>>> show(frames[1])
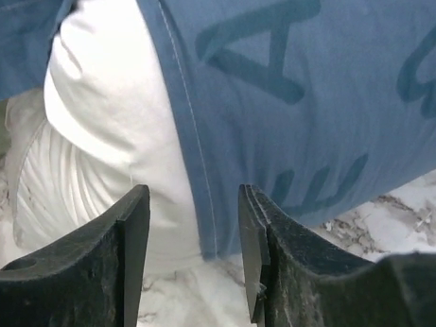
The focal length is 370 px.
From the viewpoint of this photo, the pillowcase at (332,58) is 0.170 meters away.
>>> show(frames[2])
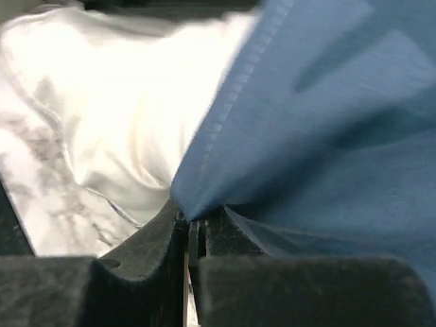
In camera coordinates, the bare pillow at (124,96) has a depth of 0.135 meters.
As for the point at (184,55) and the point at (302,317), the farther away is the point at (184,55).
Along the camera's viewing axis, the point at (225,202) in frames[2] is 0.108 meters out.
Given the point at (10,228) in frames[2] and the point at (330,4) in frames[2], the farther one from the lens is the point at (10,228) in frames[2].
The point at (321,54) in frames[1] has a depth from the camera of 0.168 meters.
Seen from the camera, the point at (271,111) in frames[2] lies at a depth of 0.097 meters.
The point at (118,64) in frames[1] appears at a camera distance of 0.151 meters.
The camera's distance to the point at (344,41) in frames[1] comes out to 0.169 meters.
